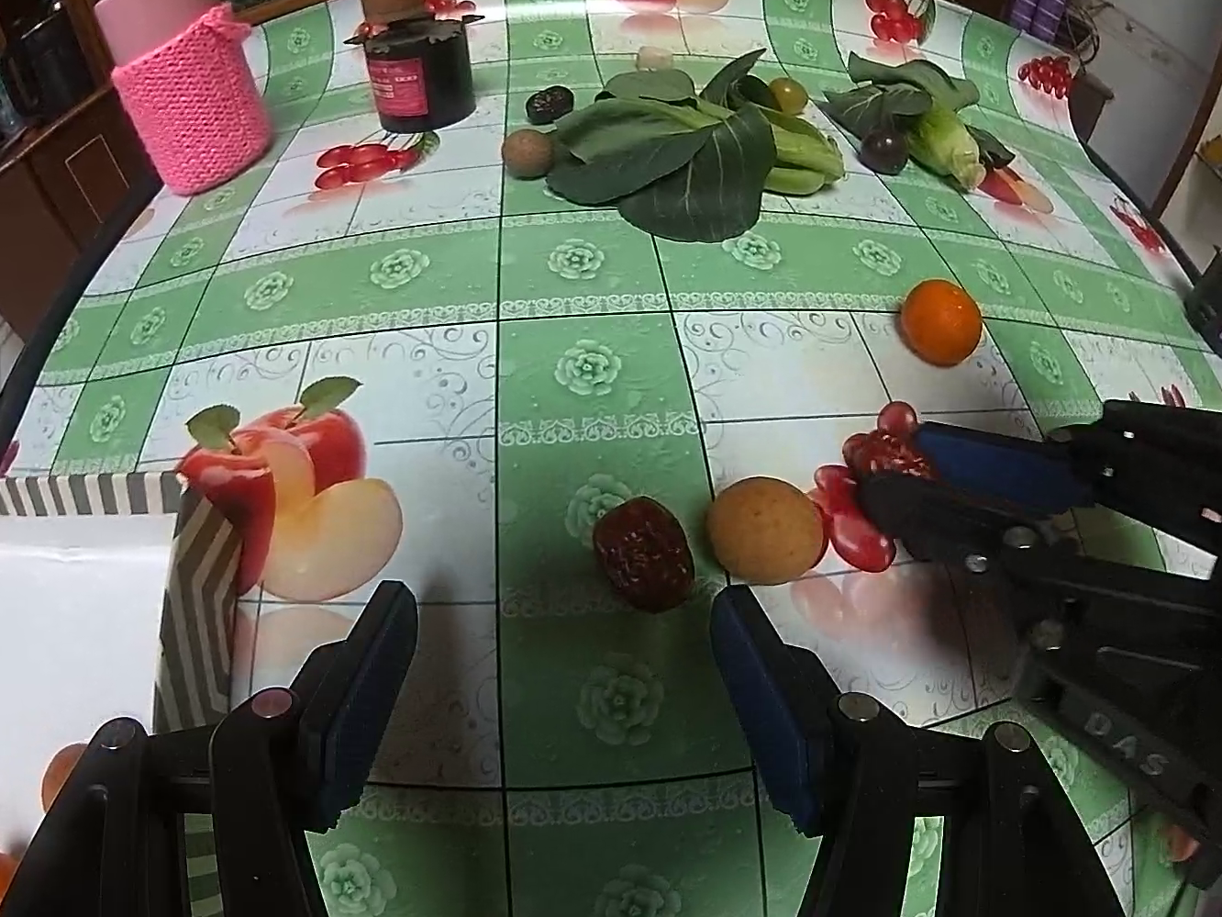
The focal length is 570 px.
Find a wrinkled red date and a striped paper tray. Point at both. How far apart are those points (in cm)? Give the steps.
Wrinkled red date: pixel (642, 549), depth ≈ 12.7 cm
Striped paper tray: pixel (107, 595), depth ≈ 13.0 cm
Difference in the image plane ≈ 16.0 cm
Depth difference = 13.0 − 12.7 = 0.3 cm
Distance = √(difference in the image plane² + depth difference²) = √(16.0² + 0.3²) = 16.0 cm
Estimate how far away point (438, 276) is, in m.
0.197
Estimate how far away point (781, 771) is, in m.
0.073
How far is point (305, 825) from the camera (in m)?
0.061
